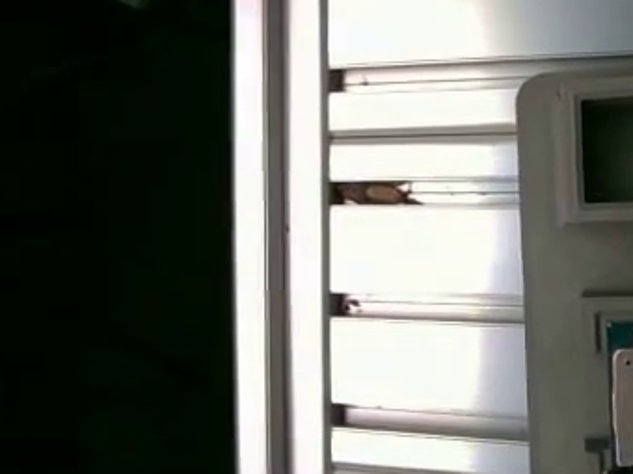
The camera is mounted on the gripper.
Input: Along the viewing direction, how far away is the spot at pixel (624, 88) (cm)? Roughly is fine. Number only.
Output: 19
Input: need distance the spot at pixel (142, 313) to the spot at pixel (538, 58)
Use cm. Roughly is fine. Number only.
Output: 106
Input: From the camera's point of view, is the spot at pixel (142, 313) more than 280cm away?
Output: no
